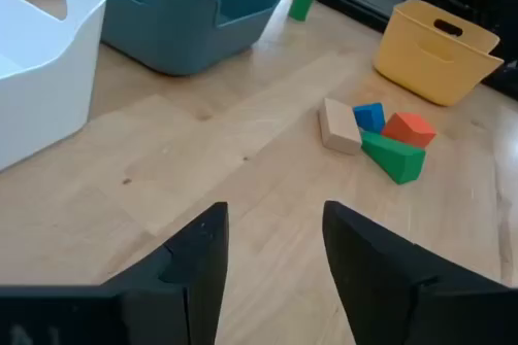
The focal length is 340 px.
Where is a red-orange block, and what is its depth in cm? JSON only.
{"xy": [408, 129], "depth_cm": 29.0}
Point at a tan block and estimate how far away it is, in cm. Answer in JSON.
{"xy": [341, 135], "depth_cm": 27.3}
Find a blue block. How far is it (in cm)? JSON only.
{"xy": [368, 113], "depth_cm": 31.7}
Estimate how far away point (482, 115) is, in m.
0.455
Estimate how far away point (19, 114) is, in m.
0.159
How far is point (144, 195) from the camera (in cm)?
18.6
